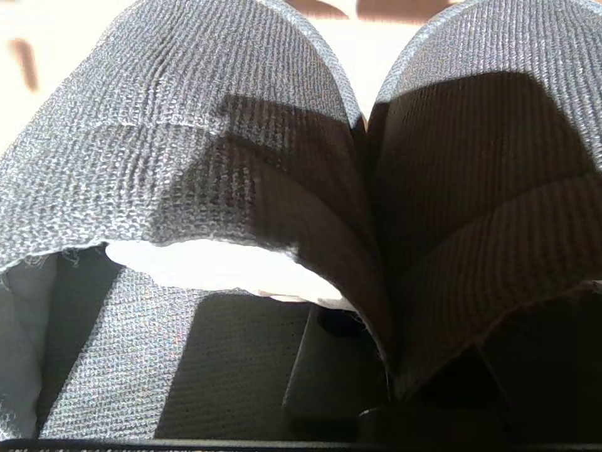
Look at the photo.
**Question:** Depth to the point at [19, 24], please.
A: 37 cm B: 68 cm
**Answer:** A

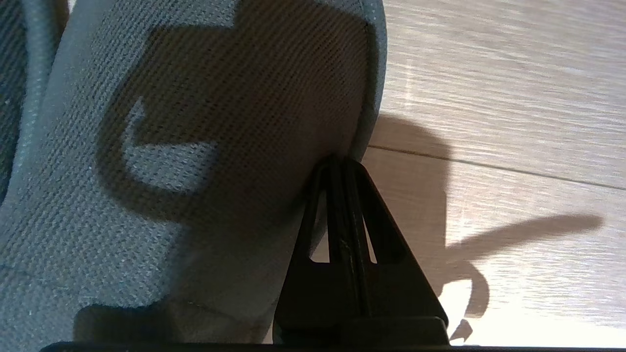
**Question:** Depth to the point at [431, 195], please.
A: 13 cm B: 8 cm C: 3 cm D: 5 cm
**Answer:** A

